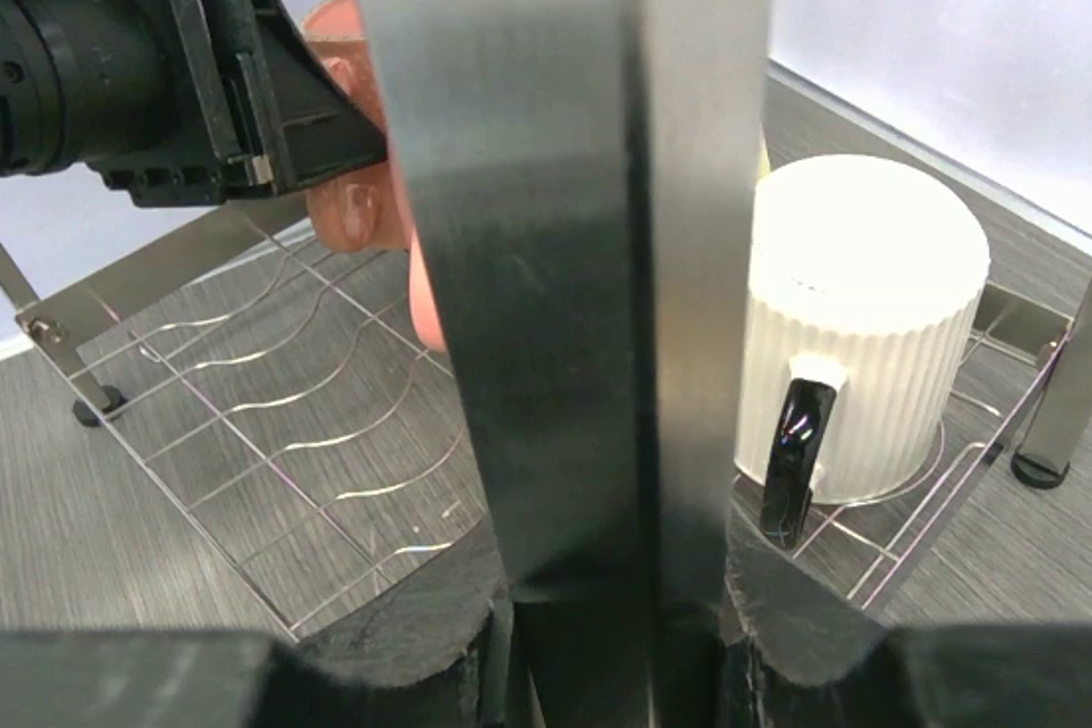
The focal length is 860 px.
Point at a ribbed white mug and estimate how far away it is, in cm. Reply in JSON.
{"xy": [867, 270], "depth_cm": 26.1}
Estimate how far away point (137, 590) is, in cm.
36.2
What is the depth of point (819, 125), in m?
0.59
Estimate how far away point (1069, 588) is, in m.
0.34
